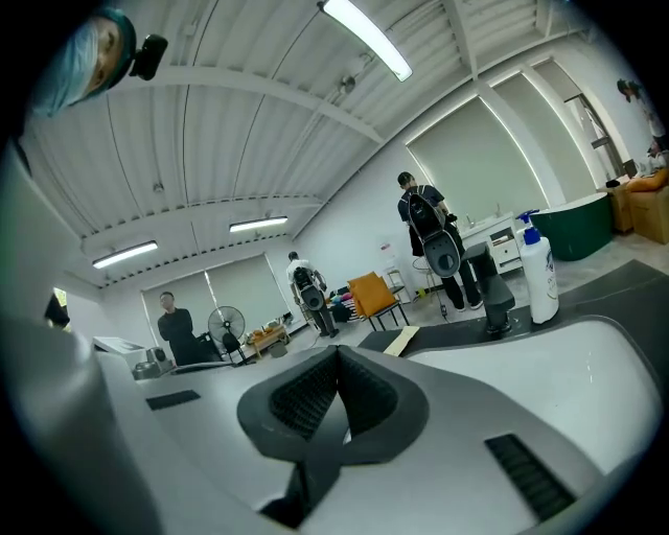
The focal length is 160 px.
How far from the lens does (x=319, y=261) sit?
171.32 inches

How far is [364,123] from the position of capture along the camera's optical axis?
1853 mm

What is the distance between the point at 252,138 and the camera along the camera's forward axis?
1.438 m

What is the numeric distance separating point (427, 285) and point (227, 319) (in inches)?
161.51

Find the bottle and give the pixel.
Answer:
(539,275)

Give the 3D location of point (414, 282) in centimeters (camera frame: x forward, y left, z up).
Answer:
(276.3, -145.3, -27.3)

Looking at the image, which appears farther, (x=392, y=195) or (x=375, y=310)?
(x=392, y=195)

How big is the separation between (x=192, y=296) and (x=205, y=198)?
2.615 meters

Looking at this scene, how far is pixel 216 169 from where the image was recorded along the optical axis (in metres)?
1.568

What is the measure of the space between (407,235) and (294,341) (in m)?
3.357

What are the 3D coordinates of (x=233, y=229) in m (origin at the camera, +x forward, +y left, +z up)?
(2.475, 1.841, 0.692)

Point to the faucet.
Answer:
(500,301)

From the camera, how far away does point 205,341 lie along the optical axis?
2475 mm

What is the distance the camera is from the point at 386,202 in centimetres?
273.9

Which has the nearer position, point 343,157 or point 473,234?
point 473,234

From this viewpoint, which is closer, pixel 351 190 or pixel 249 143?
pixel 249 143

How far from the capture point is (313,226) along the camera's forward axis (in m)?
4.178

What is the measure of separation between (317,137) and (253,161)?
0.976 meters

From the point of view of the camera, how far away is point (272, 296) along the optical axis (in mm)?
4277
